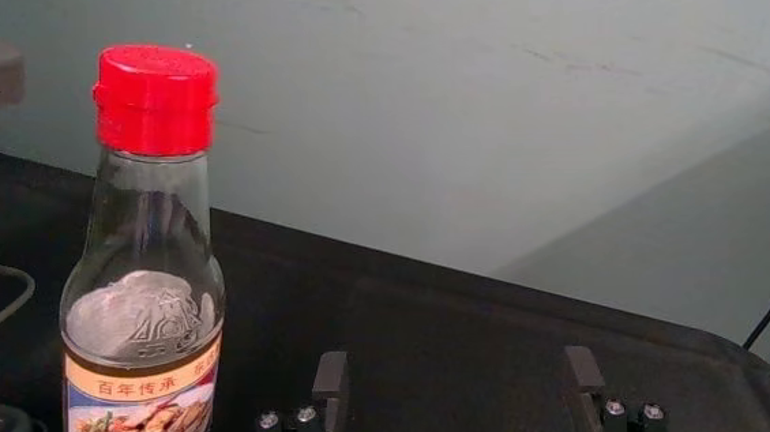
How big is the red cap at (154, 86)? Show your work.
Real size ≈ 3.5 cm
Edges: (154, 45), (154, 156)
Apparent size = 156 - 45 = 111 px
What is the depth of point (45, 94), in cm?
71.7
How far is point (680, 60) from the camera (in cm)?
63.7
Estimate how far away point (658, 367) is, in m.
0.368
